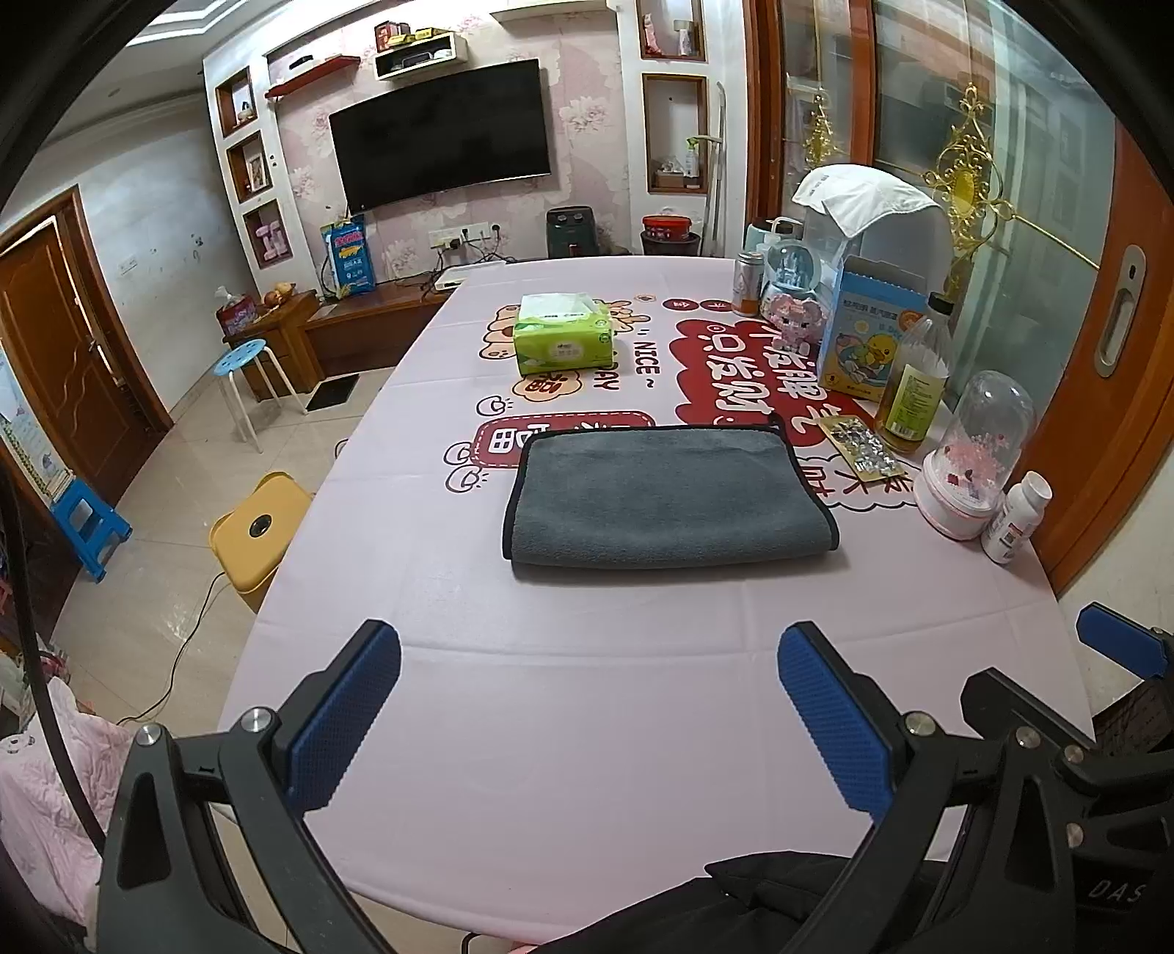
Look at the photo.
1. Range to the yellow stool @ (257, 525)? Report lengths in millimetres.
about 871 millimetres
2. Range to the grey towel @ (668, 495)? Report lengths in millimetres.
about 427 millimetres
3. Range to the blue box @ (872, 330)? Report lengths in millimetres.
about 467 millimetres
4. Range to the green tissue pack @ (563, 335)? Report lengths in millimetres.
about 573 millimetres
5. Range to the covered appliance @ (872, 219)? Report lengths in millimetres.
about 468 millimetres
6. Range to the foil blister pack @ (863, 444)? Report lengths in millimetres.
about 467 millimetres
